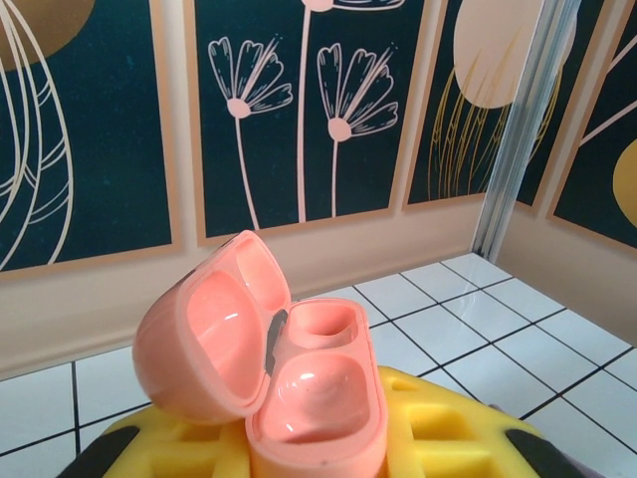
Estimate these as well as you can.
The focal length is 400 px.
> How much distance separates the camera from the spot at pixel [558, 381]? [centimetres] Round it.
49 centimetres
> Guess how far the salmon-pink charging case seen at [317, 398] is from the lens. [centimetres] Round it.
7 centimetres
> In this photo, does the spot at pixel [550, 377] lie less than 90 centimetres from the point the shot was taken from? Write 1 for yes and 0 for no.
1
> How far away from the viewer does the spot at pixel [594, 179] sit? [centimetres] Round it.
64 centimetres
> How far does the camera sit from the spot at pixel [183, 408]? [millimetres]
59 millimetres
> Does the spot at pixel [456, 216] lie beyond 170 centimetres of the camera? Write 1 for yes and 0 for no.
0
